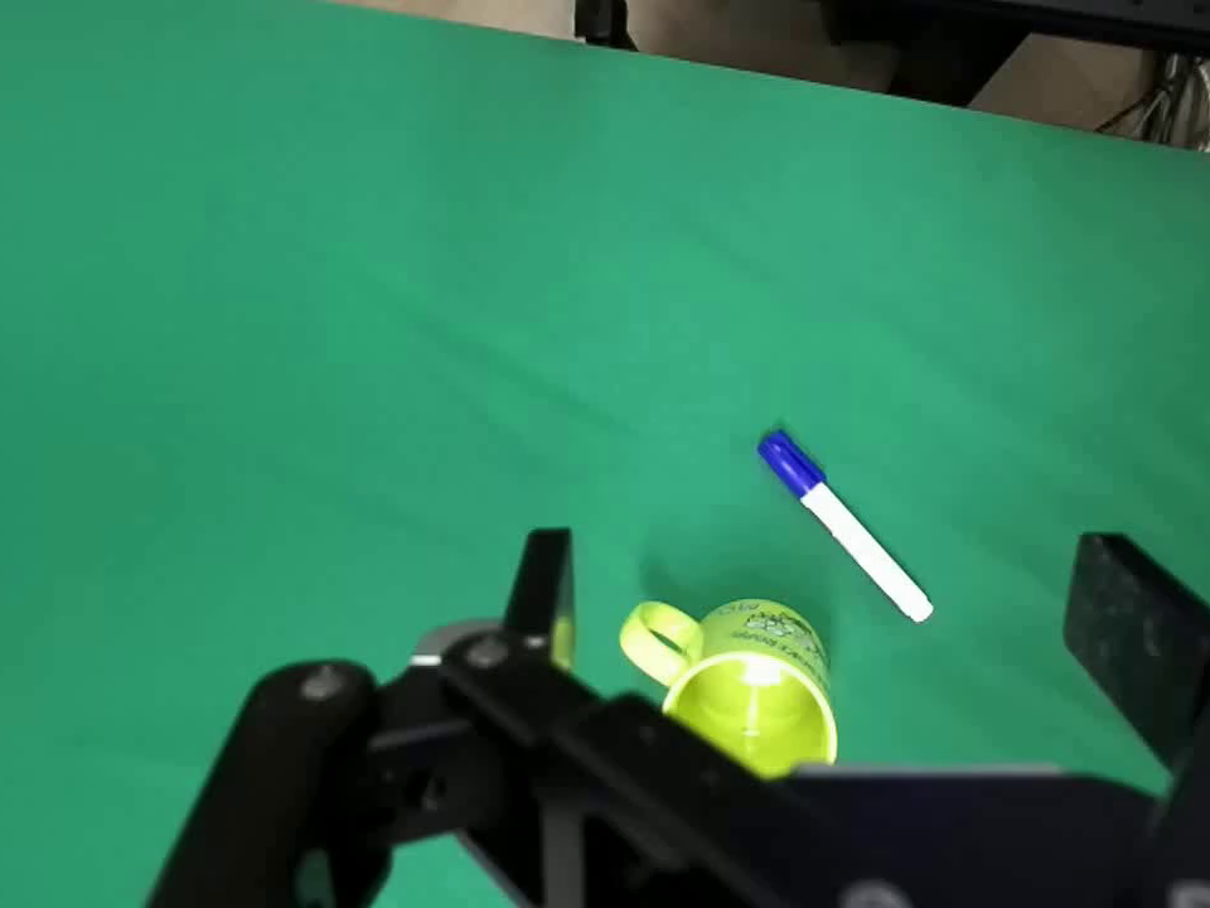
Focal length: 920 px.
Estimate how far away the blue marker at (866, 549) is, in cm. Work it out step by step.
Actual span ≈ 13.4 cm
Endpoints: (765, 435), (927, 617)
Apparent span = √((927 - 765)² + (617 - 435)²) = 244 px
Depth = focal length · actual span / apparent span = 920 · 13.4 / 244 = 50.5 cm
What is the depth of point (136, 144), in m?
0.55
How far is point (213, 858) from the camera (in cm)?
8.2
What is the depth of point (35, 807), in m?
0.64
